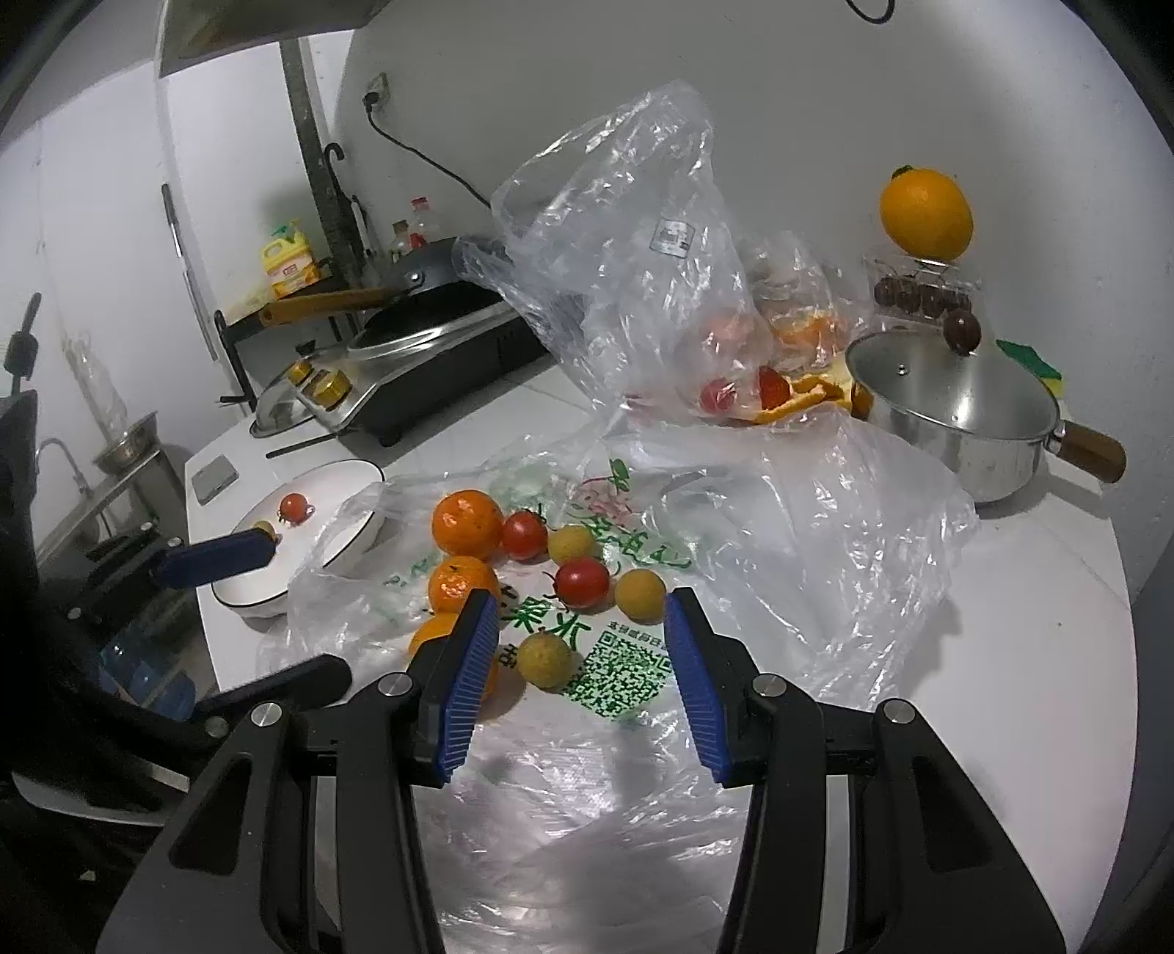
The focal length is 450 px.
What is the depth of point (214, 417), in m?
1.231
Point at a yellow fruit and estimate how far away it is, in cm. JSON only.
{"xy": [545, 658], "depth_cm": 18.8}
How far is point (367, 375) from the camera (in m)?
0.420
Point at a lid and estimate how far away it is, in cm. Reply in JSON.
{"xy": [962, 410], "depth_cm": 20.8}
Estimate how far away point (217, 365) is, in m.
1.169
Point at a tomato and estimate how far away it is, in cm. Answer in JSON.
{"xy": [582, 581], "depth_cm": 22.3}
